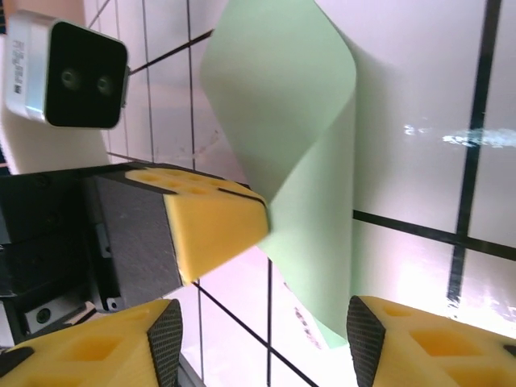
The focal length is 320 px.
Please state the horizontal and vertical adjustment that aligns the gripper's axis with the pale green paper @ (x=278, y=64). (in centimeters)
0.8cm right, then 6.0cm up.
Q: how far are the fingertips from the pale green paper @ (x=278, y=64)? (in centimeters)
About 12.5cm.
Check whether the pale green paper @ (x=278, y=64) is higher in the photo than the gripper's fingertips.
Yes.
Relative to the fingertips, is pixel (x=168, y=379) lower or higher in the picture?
Lower.
